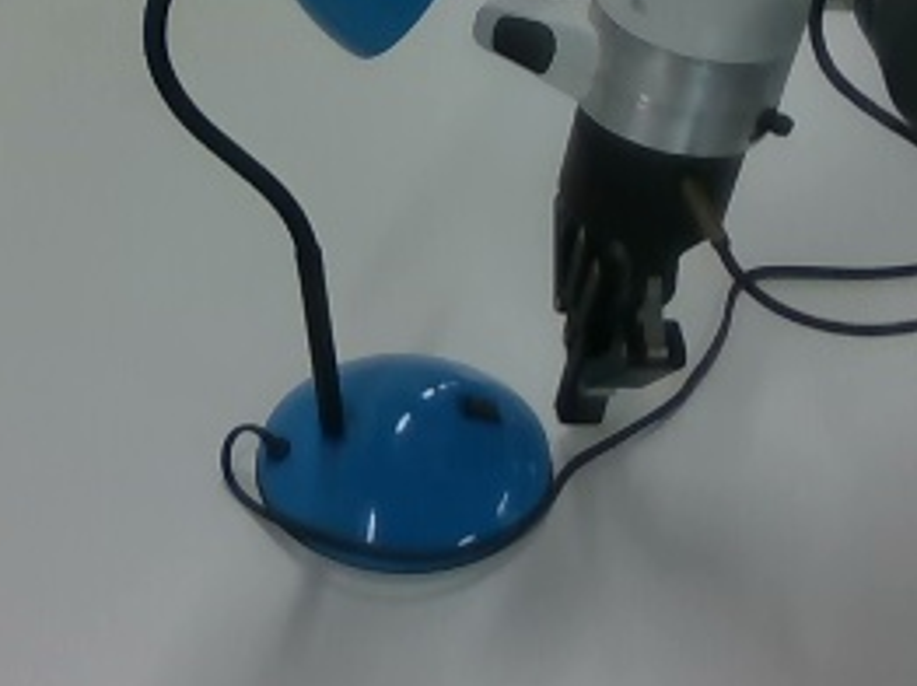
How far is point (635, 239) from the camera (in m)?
0.910
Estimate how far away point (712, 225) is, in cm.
91.6
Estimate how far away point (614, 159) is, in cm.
89.7
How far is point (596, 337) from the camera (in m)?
0.967
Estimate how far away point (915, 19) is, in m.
0.772
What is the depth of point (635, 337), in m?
0.931
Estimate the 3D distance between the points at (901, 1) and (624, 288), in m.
0.195
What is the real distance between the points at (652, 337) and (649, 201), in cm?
6.4
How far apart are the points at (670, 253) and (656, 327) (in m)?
0.034
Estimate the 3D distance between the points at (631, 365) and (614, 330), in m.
0.048
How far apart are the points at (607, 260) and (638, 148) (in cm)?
6.6
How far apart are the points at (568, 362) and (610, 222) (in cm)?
10.9
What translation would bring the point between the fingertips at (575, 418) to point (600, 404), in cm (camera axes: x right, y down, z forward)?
0.8, -0.9, -2.2
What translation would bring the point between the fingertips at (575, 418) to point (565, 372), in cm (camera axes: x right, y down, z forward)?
-0.8, -2.3, -1.7
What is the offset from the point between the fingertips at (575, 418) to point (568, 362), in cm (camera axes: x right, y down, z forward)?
-0.7, -2.9, -2.0
